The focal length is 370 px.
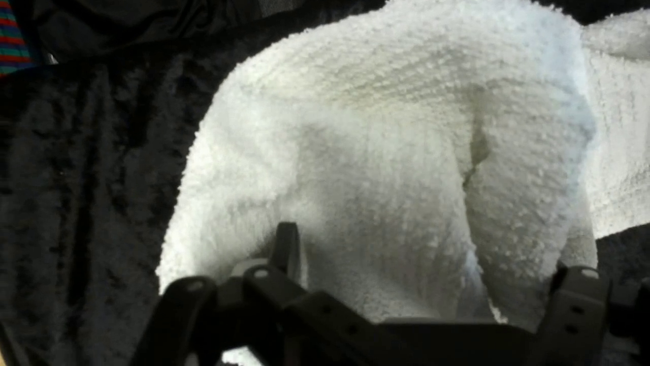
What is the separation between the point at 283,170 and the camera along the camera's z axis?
0.140m

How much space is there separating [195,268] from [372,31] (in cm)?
10.3

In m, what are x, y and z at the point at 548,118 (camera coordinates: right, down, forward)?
(0.070, -0.021, 0.117)

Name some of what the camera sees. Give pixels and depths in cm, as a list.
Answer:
- crumpled white cloth (356, 152): 13.2 cm

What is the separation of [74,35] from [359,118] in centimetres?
115.4

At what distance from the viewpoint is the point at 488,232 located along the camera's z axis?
12.6 centimetres

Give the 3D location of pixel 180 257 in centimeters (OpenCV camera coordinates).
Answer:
(-5.3, 2.6, 13.6)

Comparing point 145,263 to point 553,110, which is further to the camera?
point 145,263

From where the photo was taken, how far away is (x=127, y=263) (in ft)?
0.618

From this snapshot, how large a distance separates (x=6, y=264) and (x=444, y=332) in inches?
8.42

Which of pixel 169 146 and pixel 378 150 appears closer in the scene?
pixel 378 150

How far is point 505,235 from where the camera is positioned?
0.404ft

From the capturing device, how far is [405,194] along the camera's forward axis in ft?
0.423

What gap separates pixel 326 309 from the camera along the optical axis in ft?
0.300

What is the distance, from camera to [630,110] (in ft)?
0.464

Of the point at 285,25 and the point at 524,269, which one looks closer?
the point at 524,269

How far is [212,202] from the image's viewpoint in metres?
0.139

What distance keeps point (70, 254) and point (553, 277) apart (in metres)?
0.214
